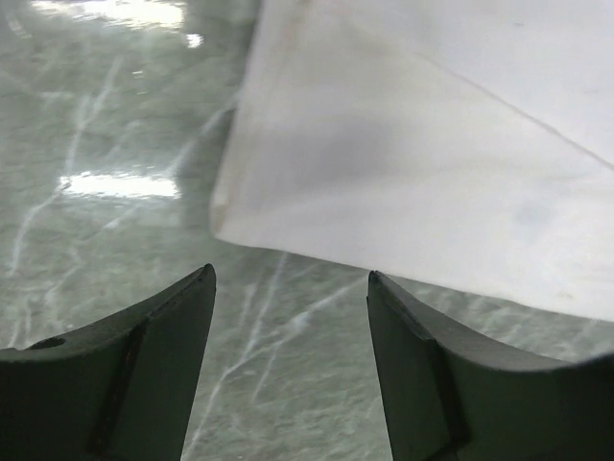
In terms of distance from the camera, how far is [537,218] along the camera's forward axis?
260mm

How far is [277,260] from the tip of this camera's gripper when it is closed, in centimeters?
8.5

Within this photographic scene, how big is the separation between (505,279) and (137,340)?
0.273 m

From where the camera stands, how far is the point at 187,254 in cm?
22.0

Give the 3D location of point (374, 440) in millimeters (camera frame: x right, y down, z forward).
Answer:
(64, 191, 343)

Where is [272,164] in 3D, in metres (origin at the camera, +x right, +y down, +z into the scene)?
(-0.018, -0.037, 0.205)

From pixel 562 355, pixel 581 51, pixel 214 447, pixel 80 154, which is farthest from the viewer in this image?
pixel 562 355

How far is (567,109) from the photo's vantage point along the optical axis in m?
0.225

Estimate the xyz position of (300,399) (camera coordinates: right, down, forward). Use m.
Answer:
(-0.004, 0.132, 0.297)

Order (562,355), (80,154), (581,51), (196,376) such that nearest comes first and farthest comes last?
1. (196,376)
2. (80,154)
3. (581,51)
4. (562,355)

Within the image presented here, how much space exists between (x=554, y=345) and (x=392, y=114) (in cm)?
27.1

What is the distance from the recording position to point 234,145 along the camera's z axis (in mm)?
196

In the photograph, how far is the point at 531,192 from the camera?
248 mm

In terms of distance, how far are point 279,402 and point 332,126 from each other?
21.5 centimetres

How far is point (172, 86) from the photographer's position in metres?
0.178

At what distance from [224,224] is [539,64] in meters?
0.200

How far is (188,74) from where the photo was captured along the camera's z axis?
0.177 m

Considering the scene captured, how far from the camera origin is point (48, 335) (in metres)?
0.226

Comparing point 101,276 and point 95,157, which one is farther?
point 101,276

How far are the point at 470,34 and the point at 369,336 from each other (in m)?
0.204

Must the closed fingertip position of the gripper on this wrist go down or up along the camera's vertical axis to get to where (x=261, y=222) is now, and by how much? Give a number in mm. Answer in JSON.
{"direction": "up", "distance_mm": 24}

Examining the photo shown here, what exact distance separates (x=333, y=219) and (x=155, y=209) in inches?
3.99

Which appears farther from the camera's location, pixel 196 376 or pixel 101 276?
pixel 101 276

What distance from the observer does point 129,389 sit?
0.079 meters

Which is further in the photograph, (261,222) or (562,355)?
(562,355)

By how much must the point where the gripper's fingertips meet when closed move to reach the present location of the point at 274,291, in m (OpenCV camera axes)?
(-0.014, 0.020, 0.095)

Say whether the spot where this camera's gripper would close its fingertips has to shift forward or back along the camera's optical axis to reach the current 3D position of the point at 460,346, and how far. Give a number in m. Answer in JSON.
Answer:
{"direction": "back", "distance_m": 0.073}
